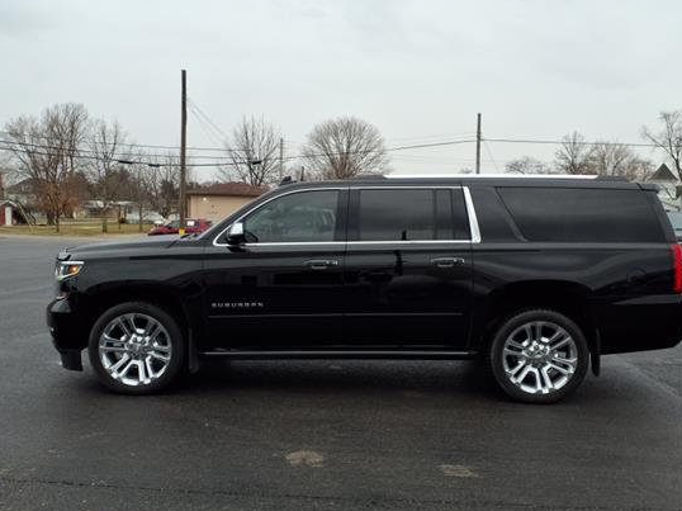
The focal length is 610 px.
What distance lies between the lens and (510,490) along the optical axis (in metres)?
3.49

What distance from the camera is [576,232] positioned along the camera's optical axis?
16.8 ft

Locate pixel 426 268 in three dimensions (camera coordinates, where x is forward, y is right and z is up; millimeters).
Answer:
(5027, 715, -106)

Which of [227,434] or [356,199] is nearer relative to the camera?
[227,434]

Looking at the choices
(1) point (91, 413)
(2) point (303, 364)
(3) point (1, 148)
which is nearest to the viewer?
(1) point (91, 413)

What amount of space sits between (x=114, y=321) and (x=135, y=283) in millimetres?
388

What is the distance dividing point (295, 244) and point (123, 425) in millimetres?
1944

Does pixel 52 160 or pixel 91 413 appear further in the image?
pixel 52 160

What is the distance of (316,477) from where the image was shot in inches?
146

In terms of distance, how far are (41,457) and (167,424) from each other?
890 millimetres

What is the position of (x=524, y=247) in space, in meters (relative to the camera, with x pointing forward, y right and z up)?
(5.04, 1.54, 0.06)

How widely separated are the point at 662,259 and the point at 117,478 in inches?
175

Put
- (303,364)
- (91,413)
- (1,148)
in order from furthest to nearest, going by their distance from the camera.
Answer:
(1,148) → (303,364) → (91,413)

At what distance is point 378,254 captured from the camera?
5055mm

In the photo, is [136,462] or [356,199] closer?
[136,462]

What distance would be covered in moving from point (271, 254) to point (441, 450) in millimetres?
2121

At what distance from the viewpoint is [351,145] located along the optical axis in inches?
2969

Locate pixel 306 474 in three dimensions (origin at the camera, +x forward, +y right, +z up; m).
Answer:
(3.74, -0.22, -1.36)

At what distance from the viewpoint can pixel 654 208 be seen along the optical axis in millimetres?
5105

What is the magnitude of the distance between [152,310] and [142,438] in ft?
4.06

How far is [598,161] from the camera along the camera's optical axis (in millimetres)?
78909

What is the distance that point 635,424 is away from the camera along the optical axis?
4.60m

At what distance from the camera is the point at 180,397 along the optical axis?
17.4 ft
